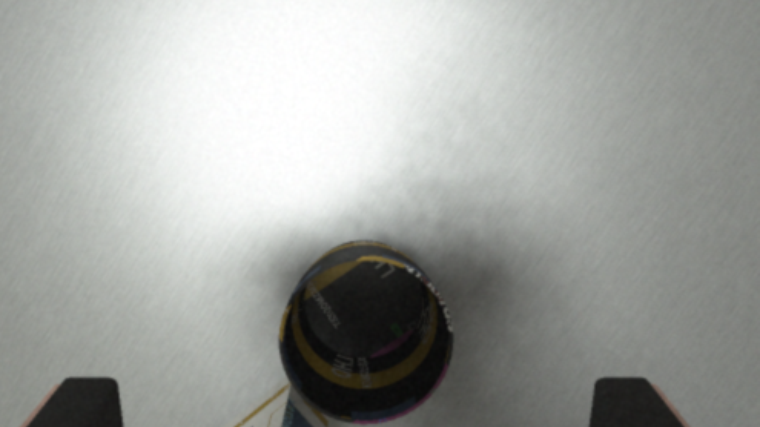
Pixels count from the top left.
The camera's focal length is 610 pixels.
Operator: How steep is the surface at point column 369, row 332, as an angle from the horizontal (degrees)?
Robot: 0°
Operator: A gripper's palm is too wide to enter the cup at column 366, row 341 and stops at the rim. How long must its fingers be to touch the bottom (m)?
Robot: 0.060m
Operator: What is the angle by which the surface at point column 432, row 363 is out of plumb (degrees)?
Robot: 3°
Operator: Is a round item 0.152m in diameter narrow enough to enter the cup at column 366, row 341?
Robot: no
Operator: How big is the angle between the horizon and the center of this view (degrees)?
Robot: 81°
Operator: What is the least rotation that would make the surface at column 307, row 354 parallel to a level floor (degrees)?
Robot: 84°
